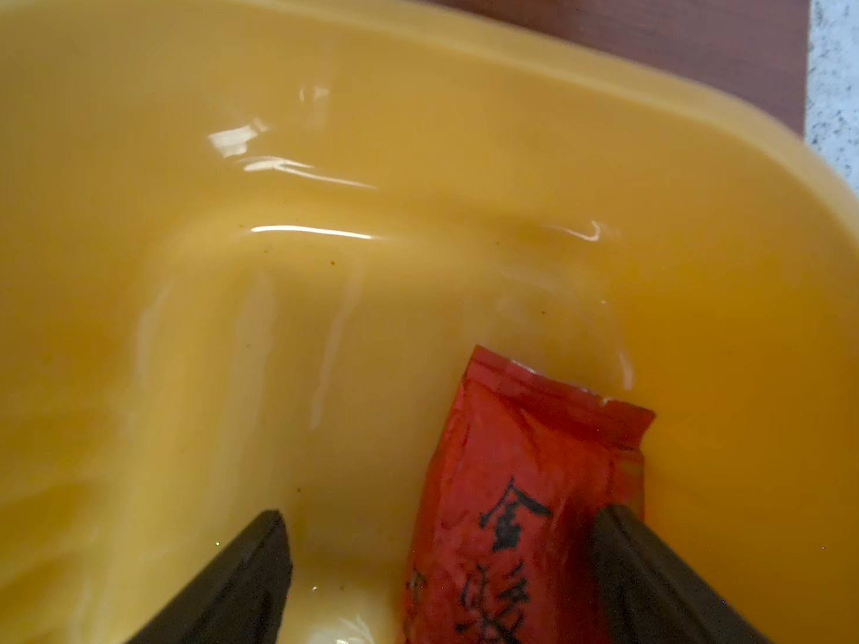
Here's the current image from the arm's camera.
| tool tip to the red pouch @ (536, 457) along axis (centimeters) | 0.6 |
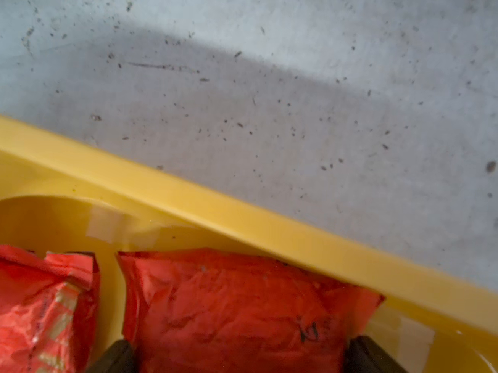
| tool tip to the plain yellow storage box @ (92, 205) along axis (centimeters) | 3.4 |
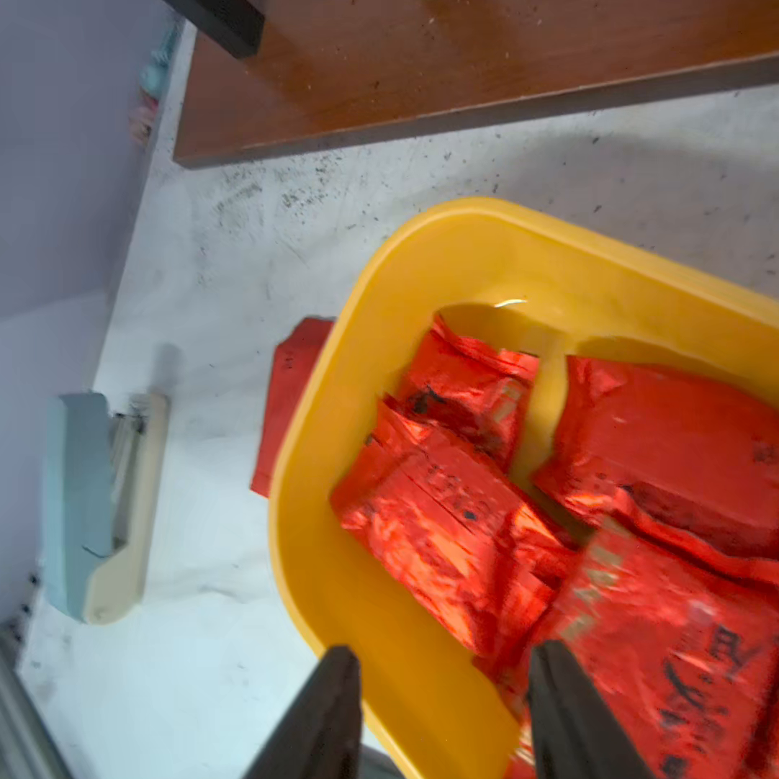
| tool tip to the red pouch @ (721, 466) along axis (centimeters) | 6.5 |
